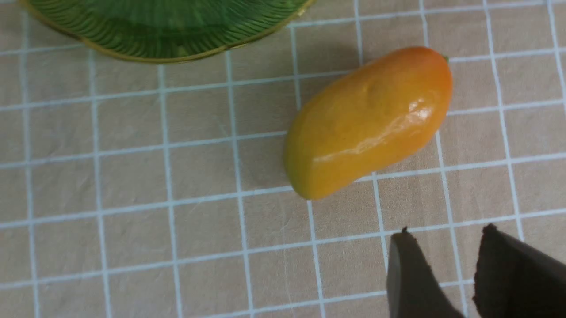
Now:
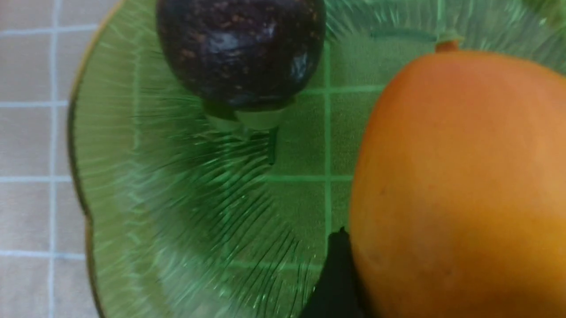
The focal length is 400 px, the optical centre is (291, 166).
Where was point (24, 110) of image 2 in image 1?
out of view
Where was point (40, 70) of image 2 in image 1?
out of view
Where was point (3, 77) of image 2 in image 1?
out of view
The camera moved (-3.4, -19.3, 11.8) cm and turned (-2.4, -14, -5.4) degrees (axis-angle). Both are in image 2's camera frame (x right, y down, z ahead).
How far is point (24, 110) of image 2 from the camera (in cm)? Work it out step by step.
Match in image 1: out of view, so can't triangulate
Depth by eye ≈ 22.5 cm
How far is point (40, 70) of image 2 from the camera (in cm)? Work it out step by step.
Match in image 1: out of view, so can't triangulate
Depth by eye ≈ 22.4 cm
